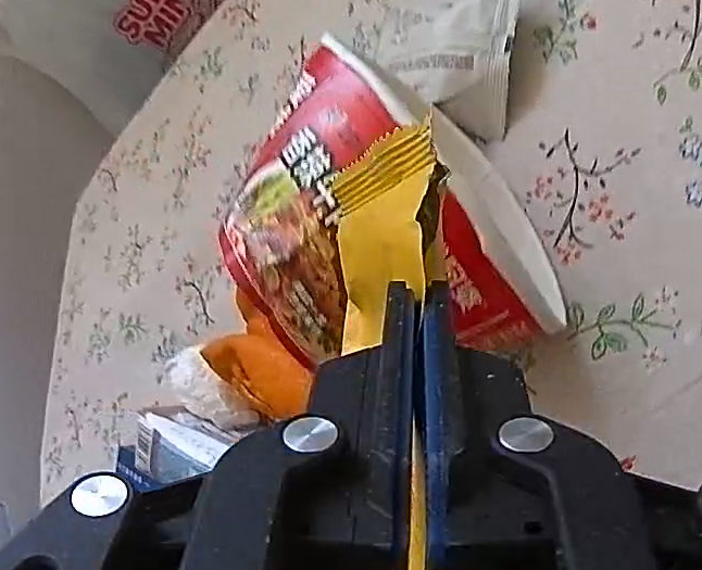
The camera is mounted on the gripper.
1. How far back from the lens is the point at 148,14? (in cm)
That's 81.0 centimetres.
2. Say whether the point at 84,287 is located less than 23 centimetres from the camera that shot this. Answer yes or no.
no
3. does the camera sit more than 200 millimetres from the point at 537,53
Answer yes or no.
yes
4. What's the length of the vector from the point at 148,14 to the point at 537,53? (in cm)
About 68.9 centimetres apart.
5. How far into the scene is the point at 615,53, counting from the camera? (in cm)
That's 24.6 centimetres.
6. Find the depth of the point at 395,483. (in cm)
Maybe 8.1 centimetres.
